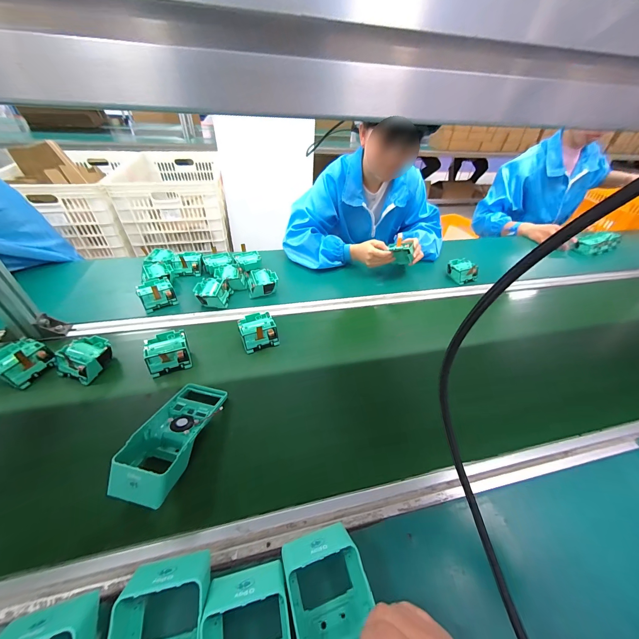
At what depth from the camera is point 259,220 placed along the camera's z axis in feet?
5.07

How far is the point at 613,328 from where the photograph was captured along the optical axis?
3.847ft

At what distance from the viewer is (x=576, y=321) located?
50.05 inches

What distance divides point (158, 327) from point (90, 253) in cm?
107.7

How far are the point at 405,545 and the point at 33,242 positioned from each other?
3.701ft

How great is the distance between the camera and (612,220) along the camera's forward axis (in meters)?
1.25

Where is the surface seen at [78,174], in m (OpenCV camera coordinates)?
(-1.213, -0.730, 1.389)

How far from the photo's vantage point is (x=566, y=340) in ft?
4.34

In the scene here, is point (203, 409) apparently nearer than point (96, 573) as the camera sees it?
No

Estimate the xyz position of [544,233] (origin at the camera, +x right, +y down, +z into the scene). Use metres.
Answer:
(0.841, -0.321, 1.031)

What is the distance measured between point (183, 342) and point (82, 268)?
22.33 inches

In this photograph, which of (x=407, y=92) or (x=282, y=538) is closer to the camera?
(x=407, y=92)

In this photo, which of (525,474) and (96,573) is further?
(525,474)

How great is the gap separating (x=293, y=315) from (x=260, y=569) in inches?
17.55

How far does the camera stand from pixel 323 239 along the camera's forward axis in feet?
2.72

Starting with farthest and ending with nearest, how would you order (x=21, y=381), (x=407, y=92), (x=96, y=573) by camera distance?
1. (x=21, y=381)
2. (x=96, y=573)
3. (x=407, y=92)

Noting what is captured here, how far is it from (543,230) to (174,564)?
136.9 cm

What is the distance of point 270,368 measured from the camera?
0.58 meters

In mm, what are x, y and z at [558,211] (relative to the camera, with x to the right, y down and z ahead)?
(1021, -464, 1183)

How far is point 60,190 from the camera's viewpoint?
1115 mm

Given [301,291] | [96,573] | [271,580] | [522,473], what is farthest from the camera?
[301,291]

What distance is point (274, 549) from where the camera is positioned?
345 mm

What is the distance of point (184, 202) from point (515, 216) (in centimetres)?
149.2
